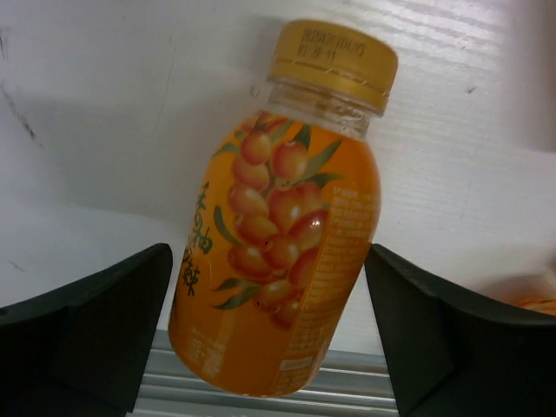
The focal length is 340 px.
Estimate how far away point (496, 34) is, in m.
0.123
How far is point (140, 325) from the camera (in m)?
0.117
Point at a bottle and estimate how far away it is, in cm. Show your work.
Pixel: (288, 203)
Edges: (227, 390), (347, 29)
Size in the image = √((347 - 227)² + (390 - 29)²) = 380 px
Physical size ≈ 11.3 cm
Distance from the camera = focal length · physical size / size in the image = 340 · 11.3 / 380 = 10.1 cm
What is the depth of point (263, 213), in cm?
9.4
